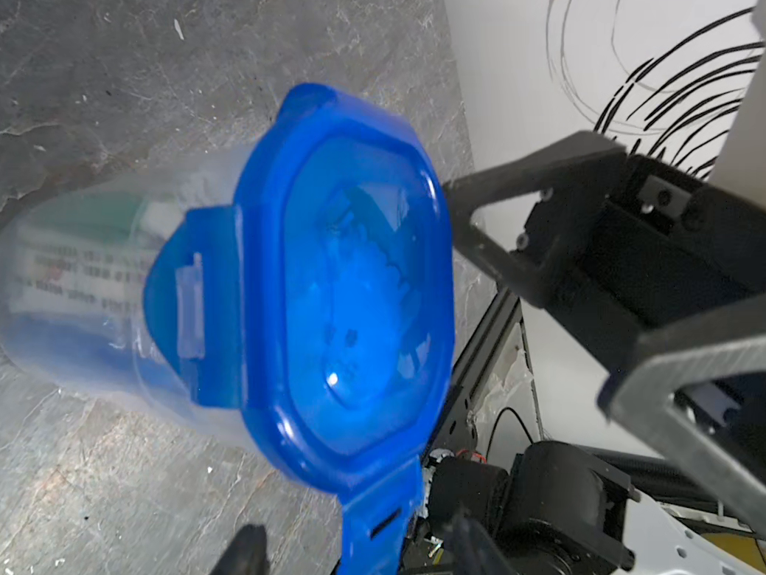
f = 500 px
(1) Determine the lateral and vertical displacement of the end effector required to align it with the toiletry kits @ (83, 268) in the tool frame.
Solution: 3.1 in to the left; 0.9 in up
(2) How far forward along the gripper's axis does the toiletry kits @ (83, 268) sit relative to the gripper's fingertips?
Solution: ~2.5 in
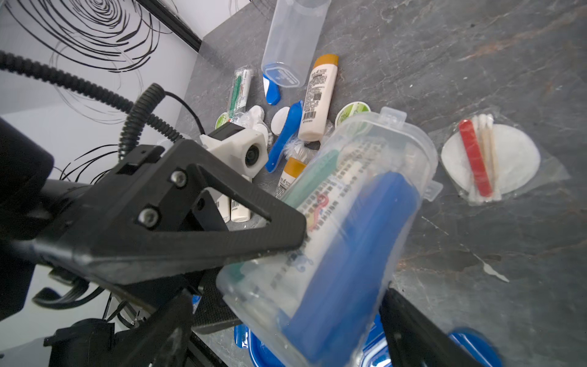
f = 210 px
(3) Determine the lateral and vertical displacement of the end effector required to align it with the cotton-pad packet @ (489, 159) in the tool frame.
Solution: 6.6 in to the right; 1.1 in up
(4) How far forward along the gripper's axis does the loose cream bottle @ (317, 98) sit relative to the gripper's fingertips?
Solution: ~9.1 in
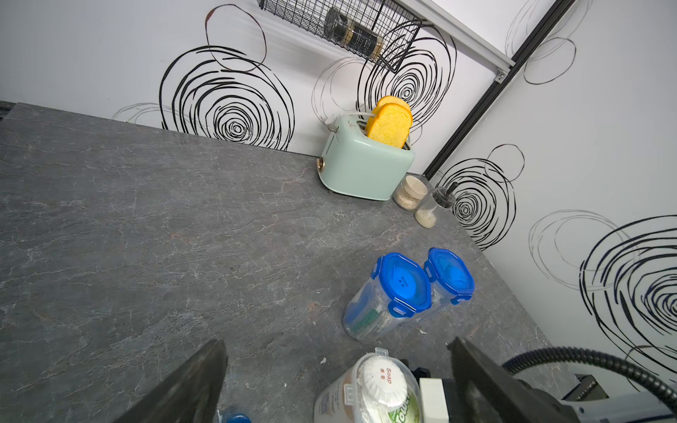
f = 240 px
(5) Determine the lateral and vertical displacement of the end effector required to align it with the round white soap @ (381, 379) in the tool frame.
Solution: 1.7 in to the right; 5.9 in down
(6) How far forward along the gripper's axis does the round white soap @ (381, 379) sit relative to the gripper's fingertips?
Solution: ~3.0 in
